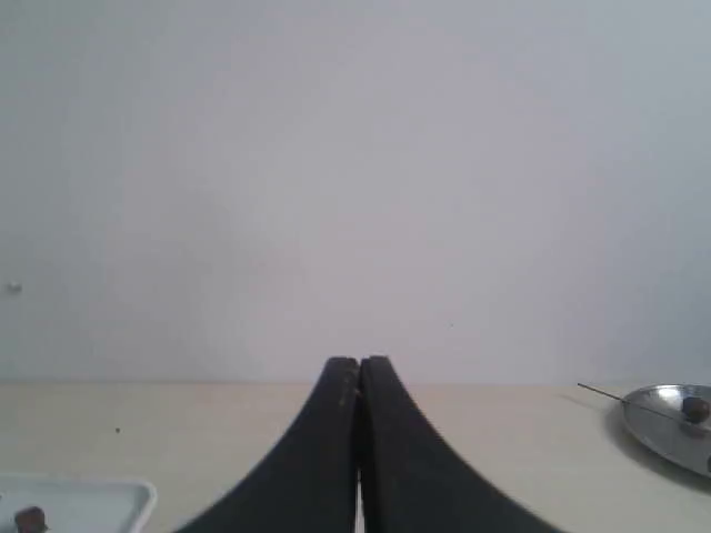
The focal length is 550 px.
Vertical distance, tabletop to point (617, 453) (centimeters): 0
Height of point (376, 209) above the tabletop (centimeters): 22
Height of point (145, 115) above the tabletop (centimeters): 34
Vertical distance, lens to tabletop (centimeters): 32
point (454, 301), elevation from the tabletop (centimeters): 11
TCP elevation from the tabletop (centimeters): 26
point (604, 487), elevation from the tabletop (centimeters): 0
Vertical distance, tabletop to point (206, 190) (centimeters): 25
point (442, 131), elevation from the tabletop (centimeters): 31
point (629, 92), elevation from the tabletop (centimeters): 35
